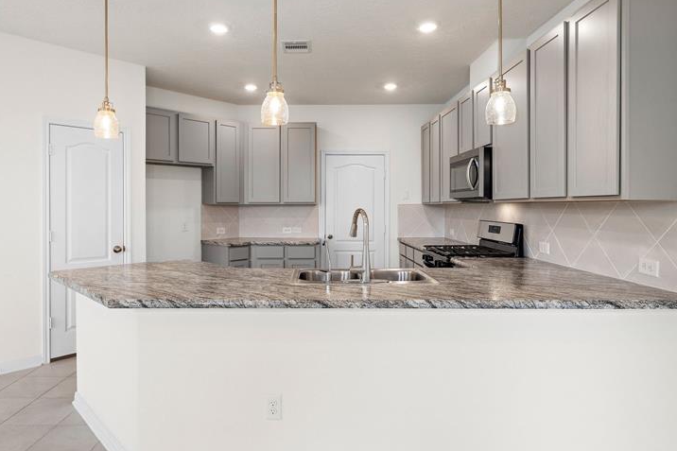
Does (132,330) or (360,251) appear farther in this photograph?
(360,251)

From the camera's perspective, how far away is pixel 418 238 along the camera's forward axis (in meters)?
5.36

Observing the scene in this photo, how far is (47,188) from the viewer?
3.38 meters

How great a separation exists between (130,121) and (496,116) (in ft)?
10.6

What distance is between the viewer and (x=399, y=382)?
200 cm

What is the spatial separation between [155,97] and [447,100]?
11.1ft

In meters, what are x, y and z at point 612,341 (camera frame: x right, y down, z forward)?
(1.20, 0.51, 2.02)

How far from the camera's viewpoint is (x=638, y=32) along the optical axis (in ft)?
6.15

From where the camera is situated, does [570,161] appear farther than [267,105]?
Yes

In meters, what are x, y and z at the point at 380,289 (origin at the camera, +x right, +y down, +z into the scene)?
(0.18, 0.28, 1.95)

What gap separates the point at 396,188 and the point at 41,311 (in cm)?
392

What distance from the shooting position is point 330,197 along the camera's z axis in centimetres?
547

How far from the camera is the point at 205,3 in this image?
105 inches

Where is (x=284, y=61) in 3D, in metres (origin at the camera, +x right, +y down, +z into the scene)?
(-0.49, -1.45, 3.78)

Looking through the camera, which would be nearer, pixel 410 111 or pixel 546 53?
pixel 546 53

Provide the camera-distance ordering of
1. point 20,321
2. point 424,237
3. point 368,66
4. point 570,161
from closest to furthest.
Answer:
point 570,161, point 20,321, point 368,66, point 424,237

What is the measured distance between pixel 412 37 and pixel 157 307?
8.86 ft

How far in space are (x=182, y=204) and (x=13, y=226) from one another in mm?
1843

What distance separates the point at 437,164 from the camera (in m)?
4.52

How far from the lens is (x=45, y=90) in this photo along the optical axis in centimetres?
332

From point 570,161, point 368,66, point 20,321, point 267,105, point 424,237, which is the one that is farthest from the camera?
point 424,237

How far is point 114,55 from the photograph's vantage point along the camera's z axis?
139 inches

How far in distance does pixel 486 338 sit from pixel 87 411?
2.25m
